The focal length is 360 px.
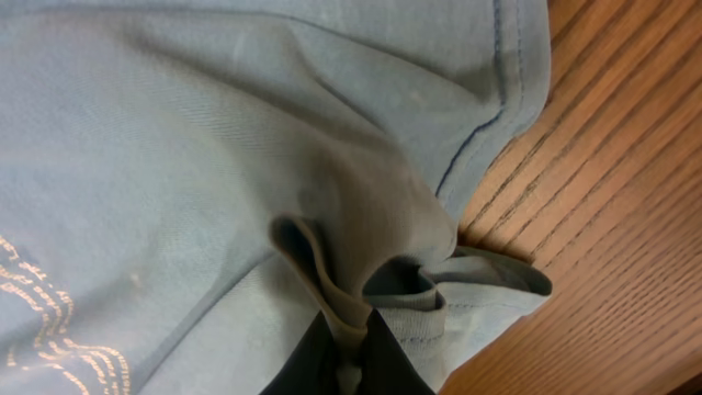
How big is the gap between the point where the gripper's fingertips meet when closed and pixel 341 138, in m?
0.07

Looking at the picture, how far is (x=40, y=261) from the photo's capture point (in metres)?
0.16

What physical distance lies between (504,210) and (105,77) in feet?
0.51

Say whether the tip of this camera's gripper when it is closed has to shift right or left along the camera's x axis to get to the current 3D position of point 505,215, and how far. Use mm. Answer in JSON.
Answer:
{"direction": "right", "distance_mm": 63}

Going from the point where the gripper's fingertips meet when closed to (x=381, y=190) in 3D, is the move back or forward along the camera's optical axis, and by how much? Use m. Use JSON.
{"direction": "forward", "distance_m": 0.032}

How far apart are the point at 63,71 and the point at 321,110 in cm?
9.1

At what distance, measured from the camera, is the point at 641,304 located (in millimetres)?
160

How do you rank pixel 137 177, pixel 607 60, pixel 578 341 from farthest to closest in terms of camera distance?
pixel 578 341, pixel 137 177, pixel 607 60

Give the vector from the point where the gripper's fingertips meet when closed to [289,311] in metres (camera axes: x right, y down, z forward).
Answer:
(-0.026, 0.017, 0.066)

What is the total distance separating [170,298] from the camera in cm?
16.6

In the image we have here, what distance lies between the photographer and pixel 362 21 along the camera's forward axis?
11.6 cm

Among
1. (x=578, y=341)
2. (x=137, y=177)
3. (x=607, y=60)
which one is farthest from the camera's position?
(x=578, y=341)

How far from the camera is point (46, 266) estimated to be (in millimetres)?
159

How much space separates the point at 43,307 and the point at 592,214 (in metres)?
0.25

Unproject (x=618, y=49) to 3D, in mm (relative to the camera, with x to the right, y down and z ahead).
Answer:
(89, -48, 116)

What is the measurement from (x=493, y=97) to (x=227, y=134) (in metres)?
0.10

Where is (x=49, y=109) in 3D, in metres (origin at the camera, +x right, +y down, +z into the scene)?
(-0.109, -0.032, 0.129)

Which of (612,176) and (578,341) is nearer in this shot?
(612,176)

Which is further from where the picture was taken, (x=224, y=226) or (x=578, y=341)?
(x=578, y=341)

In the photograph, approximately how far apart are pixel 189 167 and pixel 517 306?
151 millimetres

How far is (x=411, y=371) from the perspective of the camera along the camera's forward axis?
6.1 cm

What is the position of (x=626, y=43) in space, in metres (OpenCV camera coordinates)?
(0.091, -0.050, 0.115)

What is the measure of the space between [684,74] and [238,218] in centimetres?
16.9

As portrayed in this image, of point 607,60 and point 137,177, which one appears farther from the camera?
point 137,177

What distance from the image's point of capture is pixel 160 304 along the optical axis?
0.551 feet

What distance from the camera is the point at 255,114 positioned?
0.13 metres

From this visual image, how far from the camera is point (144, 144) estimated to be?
13.6 cm
